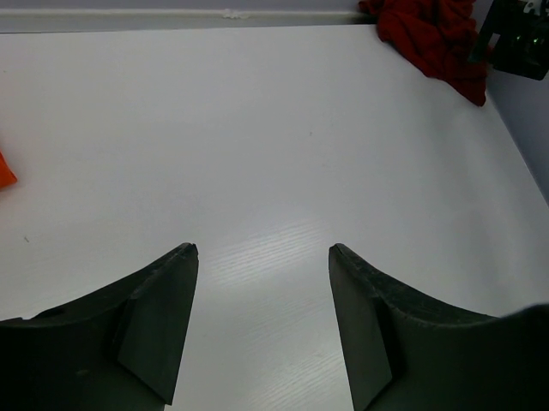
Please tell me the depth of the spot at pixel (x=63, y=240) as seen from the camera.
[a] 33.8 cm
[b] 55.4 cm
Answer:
a
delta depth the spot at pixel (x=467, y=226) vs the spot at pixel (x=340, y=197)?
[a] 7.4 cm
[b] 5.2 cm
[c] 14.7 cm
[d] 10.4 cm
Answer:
a
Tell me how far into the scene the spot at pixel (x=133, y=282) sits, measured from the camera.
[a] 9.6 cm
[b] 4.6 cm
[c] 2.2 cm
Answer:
a
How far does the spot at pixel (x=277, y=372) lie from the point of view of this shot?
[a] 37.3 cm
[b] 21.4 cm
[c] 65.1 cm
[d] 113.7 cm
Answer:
a
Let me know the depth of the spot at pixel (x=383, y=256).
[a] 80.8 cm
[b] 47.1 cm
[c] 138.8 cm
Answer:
b
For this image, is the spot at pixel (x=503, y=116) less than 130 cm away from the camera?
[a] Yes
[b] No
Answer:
a
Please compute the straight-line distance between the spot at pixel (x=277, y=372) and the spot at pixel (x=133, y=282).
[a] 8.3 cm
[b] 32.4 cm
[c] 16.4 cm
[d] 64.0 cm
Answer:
b
